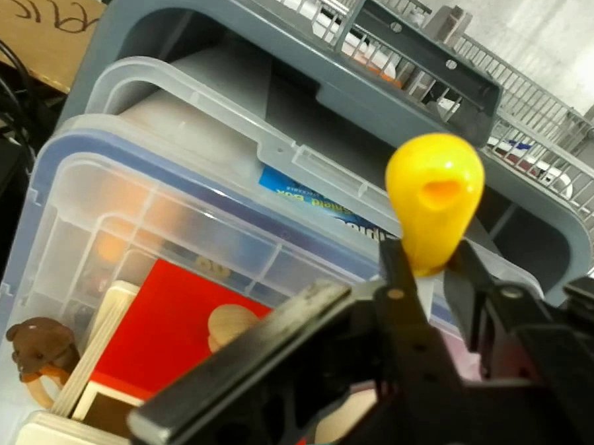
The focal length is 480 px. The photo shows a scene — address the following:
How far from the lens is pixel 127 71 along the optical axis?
330 mm

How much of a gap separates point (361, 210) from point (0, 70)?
31.2cm

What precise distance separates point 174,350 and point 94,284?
4.45 inches

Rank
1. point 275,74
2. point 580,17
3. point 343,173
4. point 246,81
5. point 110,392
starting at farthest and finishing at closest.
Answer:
point 580,17
point 275,74
point 246,81
point 343,173
point 110,392

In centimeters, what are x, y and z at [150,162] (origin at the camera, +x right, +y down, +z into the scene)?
(-8.4, -3.5, 29.0)

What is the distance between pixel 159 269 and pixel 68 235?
6.7 cm

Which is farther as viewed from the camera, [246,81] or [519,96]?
[519,96]

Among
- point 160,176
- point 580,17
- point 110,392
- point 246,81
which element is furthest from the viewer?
point 580,17

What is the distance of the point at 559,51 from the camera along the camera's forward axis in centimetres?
122.0

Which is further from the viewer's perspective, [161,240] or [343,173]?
[343,173]

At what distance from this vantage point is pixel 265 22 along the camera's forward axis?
0.31 metres

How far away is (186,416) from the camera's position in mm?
85

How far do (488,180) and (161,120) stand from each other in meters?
0.23

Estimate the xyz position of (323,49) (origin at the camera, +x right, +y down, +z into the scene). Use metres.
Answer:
(0.018, -0.112, 0.315)

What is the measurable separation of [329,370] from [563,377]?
0.06 meters

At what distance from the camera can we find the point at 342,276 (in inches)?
12.54

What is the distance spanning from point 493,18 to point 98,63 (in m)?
1.15

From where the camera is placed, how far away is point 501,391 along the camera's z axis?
0.09m

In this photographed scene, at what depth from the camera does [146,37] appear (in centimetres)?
35.6

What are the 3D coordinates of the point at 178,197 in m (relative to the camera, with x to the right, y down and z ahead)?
(-0.071, -0.015, 0.299)

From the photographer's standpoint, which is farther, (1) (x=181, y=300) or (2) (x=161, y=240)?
(2) (x=161, y=240)

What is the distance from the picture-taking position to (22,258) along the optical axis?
34.4 centimetres

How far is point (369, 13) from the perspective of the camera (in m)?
0.36
